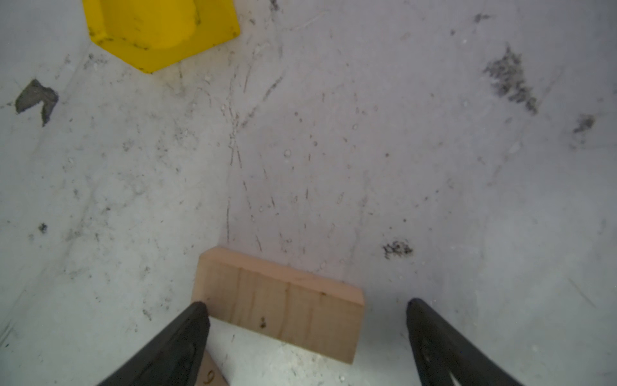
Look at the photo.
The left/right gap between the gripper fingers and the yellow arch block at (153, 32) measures seven centimetres left.
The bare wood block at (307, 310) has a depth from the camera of nine centimetres.
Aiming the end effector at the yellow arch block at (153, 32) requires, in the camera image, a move up.
